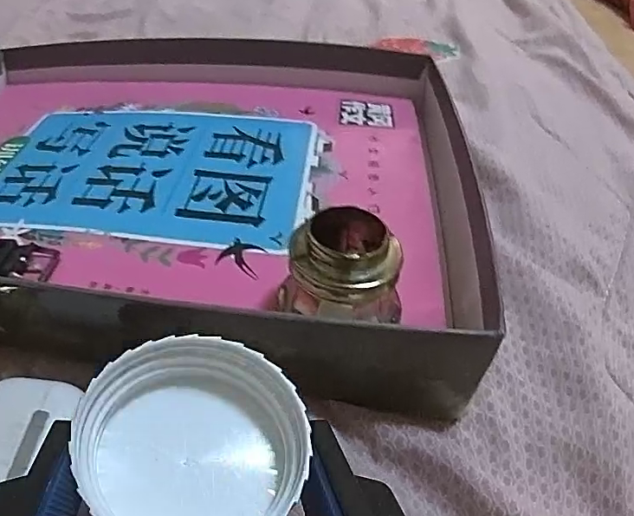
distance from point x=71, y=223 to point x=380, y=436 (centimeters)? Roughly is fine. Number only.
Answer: 15
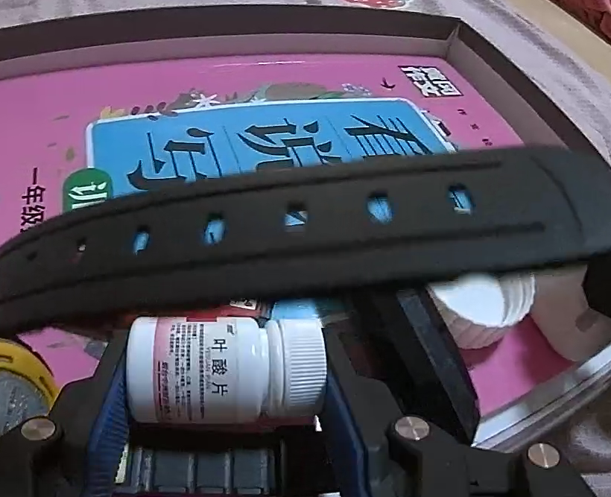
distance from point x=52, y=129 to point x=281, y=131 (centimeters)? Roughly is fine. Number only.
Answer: 10
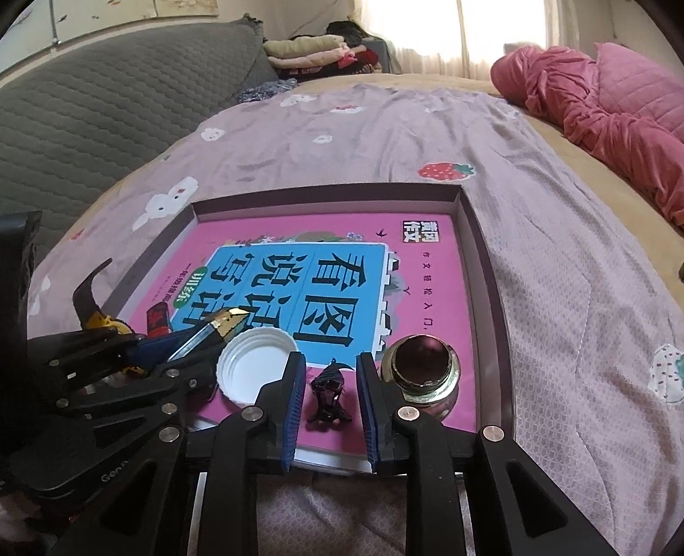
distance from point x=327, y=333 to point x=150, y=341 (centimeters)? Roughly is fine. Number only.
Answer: 11
